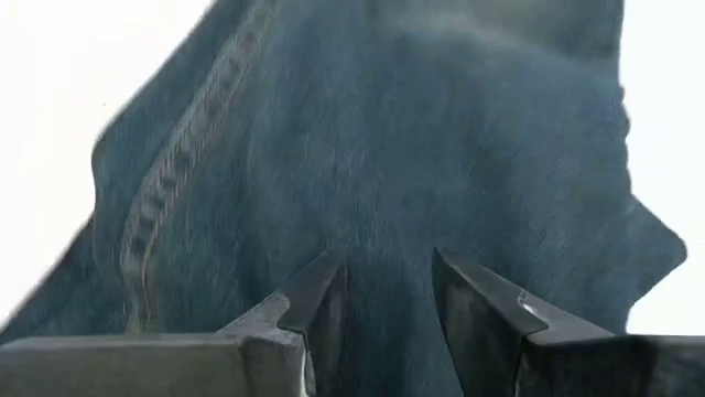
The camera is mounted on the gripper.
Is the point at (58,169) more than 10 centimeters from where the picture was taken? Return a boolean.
true
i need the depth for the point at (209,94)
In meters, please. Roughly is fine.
around 0.16 meters
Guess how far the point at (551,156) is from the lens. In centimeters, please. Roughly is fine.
around 15 centimeters
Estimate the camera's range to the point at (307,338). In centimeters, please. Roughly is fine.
around 6 centimeters
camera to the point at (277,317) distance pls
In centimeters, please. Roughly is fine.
around 6 centimeters
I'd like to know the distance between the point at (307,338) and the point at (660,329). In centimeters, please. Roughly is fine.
around 22 centimeters
